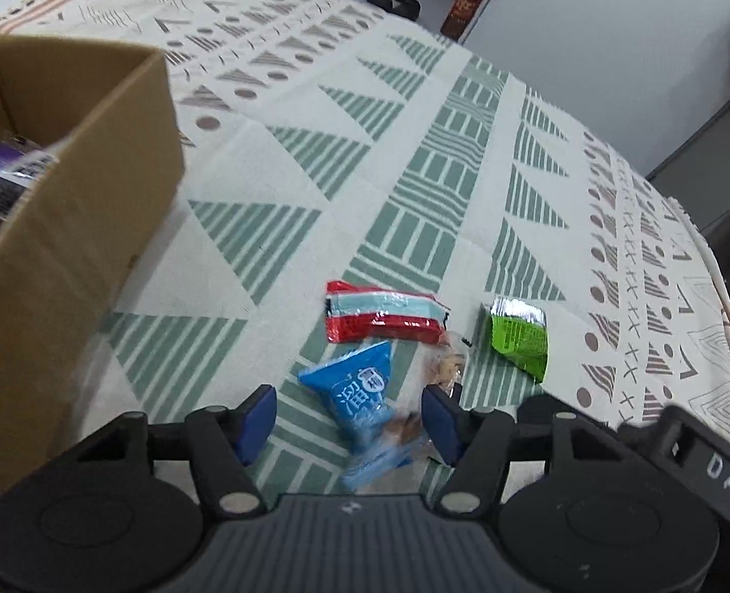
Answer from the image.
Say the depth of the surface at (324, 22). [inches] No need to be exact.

14 inches

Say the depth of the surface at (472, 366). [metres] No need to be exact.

0.21 metres

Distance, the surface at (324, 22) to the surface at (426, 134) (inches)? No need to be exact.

8 inches

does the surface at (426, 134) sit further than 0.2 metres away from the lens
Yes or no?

yes

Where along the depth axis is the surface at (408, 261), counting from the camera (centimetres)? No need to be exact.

23 centimetres

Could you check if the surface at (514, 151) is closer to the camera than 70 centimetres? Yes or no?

yes

